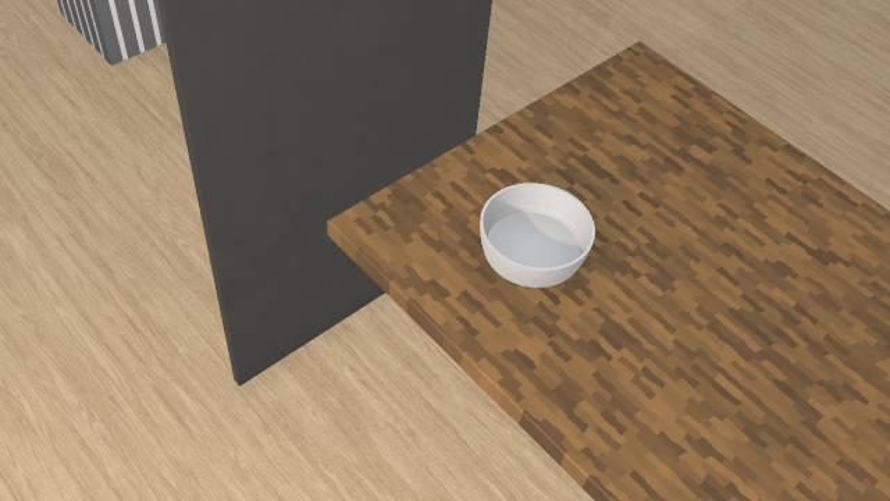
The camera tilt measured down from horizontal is 50 degrees.
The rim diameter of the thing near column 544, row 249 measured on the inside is 130 mm.
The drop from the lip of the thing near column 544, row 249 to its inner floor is 41 mm.
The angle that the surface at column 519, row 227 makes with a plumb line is 90 degrees.
